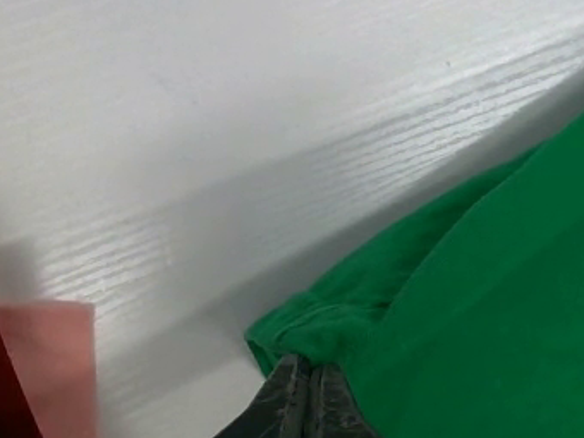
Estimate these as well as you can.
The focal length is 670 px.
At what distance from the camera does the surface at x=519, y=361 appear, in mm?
251

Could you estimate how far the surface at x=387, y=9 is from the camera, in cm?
25.2

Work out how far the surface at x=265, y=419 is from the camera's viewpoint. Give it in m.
0.100

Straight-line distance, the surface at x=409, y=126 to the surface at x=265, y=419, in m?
0.172

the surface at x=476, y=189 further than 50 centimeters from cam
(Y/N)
N.

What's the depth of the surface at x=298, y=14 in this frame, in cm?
24.7

